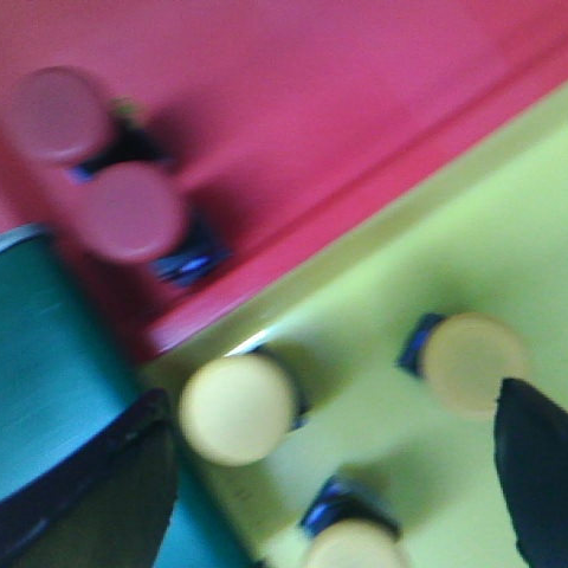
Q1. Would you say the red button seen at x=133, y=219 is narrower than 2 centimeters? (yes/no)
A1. No.

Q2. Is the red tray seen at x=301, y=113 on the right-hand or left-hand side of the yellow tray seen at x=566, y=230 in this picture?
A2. left

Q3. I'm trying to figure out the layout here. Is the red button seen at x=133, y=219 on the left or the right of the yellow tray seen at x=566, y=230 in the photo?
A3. left

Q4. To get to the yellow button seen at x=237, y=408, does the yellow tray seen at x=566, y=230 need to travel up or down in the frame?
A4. down

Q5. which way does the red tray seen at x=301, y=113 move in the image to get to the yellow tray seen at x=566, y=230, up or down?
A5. down

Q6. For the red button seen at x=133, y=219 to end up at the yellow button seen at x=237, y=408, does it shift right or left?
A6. right

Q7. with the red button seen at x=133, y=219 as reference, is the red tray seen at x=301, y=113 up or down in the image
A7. up

